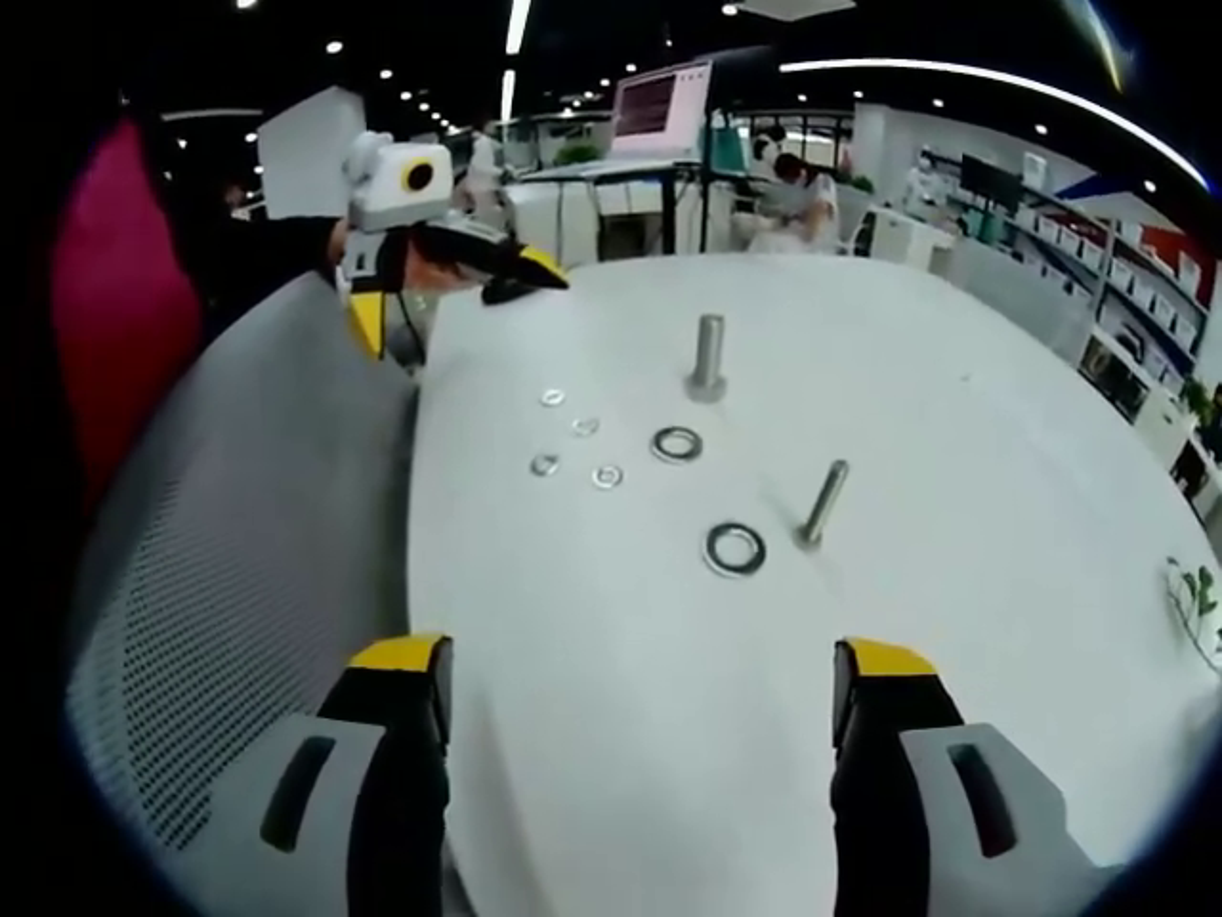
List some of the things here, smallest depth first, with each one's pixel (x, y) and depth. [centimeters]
1. silver metal bolt: [810, 533], 20.6 cm
2. metal washer: [718, 532], 22.2 cm
3. metal washer: [606, 476], 25.6 cm
4. silver metal bolt: [543, 465], 26.6 cm
5. metal washer: [694, 442], 27.8 cm
6. silver metal bolt: [705, 384], 30.3 cm
7. gray mesh chair: [854, 201], 194.4 cm

